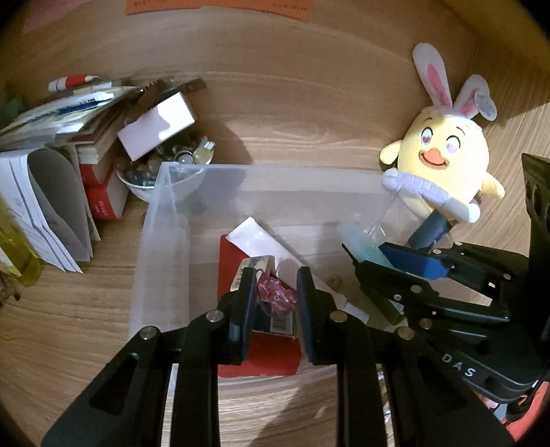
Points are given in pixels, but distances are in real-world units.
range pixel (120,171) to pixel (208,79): 14 centimetres.
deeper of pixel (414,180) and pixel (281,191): Pixel (414,180).
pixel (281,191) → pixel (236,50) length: 17 centimetres.
